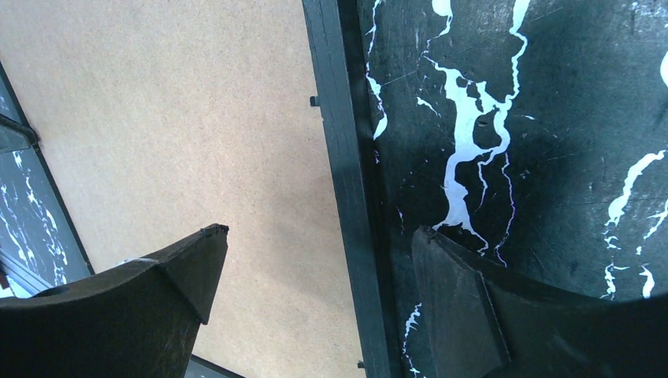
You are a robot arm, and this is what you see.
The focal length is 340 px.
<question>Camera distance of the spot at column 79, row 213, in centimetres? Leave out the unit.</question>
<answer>31.3</answer>
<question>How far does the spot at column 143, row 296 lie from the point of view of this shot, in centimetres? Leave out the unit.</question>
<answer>8.4</answer>
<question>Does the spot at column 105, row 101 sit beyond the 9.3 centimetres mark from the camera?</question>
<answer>Yes.</answer>
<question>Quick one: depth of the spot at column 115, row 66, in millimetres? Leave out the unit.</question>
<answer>206</answer>
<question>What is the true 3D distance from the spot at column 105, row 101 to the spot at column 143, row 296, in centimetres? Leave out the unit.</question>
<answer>19.7</answer>
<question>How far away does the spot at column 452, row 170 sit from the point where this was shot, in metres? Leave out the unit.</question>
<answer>0.135</answer>
